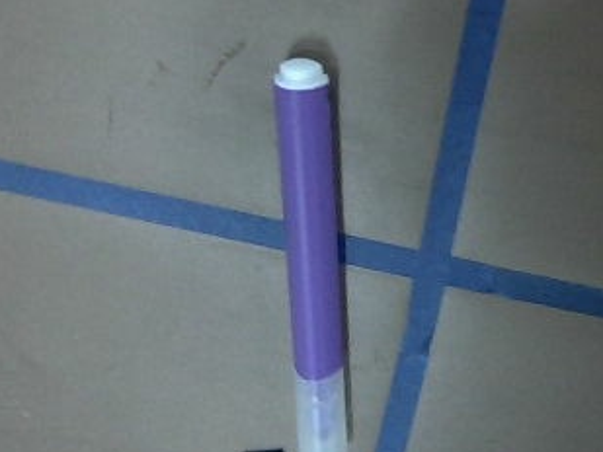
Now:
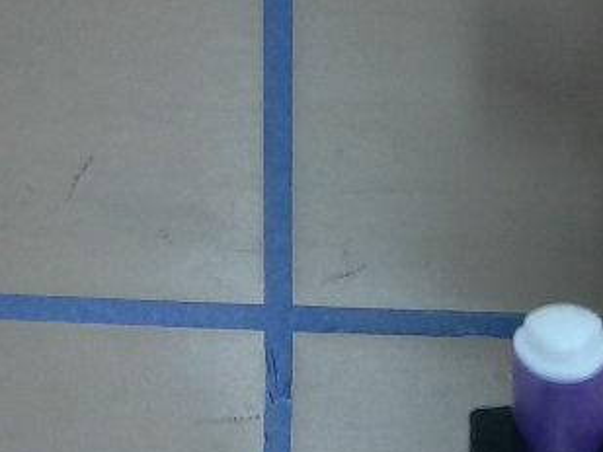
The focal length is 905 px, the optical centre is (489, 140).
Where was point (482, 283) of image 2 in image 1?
out of view
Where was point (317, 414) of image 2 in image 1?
[452, 377]
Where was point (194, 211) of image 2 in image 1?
[356, 130]
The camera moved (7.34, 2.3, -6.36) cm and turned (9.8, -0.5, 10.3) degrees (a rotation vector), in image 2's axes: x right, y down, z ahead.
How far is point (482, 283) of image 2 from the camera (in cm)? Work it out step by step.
Same point in image 1: out of view, so can't triangulate
Depth by eye ≈ 33.2 cm
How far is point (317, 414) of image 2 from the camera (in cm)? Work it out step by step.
Same point in image 1: (452, 377)
Lens distortion: small
Without the rotation = (452, 377) rotated by (-9.8, 0.5, -10.3) degrees = (518, 553)
Disparity in x = 518 − 317 = 201 px
Pixels from centre = 518 − 489 = 29 px
Depth = (focal length × move right − pixels from centre × move ahead) ÷ disparity = (905 × 7.34 − 29 × (-6.36)) ÷ 201 = (6642.7 − (-184.44)) ÷ 201 = 6827.14 ÷ 201 = 34.0 cm
